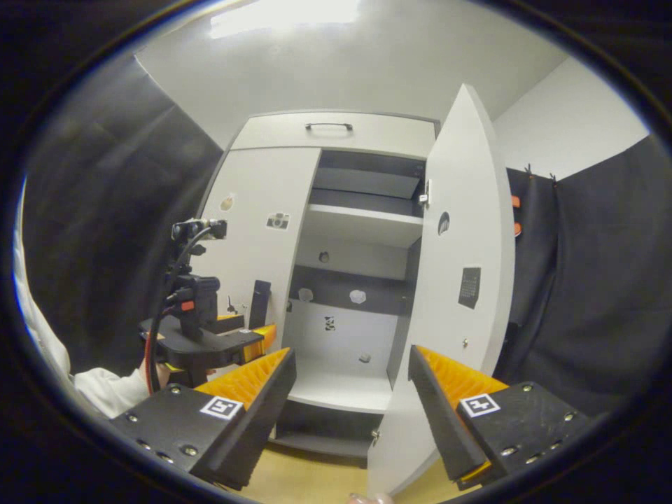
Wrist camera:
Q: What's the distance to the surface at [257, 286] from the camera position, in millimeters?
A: 379 millimeters
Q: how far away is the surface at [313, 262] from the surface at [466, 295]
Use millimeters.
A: 584 millimeters
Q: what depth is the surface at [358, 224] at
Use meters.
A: 0.492 meters
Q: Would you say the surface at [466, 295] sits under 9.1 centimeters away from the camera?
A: No
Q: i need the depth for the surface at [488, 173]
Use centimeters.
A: 15.9 centimeters
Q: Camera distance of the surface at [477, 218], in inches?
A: 7.2 inches
